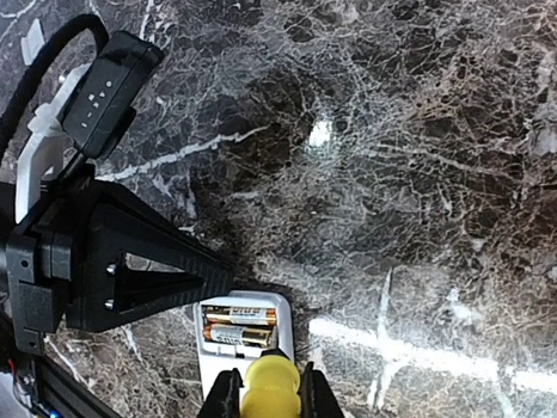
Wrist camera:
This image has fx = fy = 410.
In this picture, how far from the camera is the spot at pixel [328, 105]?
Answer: 0.192 m
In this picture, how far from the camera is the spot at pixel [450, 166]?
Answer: 0.163 m
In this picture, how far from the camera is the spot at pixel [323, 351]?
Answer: 0.200 m
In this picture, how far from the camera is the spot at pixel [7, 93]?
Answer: 0.410 m
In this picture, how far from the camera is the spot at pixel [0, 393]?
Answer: 0.483 m
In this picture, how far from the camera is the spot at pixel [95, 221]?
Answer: 0.168 m
